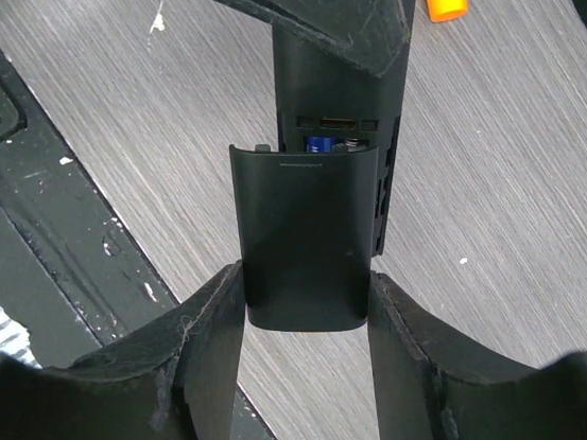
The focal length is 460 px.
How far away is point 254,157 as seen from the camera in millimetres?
118

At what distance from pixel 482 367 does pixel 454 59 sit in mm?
308

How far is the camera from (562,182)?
33.6 cm

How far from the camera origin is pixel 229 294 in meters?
0.12

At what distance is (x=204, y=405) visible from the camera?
3.65 inches

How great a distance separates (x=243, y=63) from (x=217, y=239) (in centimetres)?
12.6

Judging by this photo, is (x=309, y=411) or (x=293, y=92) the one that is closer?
(x=293, y=92)

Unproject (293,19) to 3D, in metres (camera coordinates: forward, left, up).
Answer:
(0.115, 0.000, 0.050)

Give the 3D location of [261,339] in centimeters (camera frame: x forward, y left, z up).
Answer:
(33.6, 2.3, -8.8)

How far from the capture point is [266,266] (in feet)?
0.44

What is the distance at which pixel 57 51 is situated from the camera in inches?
12.73

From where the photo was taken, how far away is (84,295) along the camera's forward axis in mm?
330

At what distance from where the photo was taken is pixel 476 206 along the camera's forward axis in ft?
1.10

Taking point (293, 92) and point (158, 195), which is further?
point (158, 195)

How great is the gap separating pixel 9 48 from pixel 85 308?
18.6 cm

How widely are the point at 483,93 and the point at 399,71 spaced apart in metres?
0.23

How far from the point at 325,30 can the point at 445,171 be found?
0.24 m

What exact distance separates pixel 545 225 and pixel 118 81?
32.8 centimetres

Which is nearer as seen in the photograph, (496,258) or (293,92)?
(293,92)

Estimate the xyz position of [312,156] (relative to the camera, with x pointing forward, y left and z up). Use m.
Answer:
(0.117, -0.005, 0.016)

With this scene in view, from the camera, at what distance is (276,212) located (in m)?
0.12
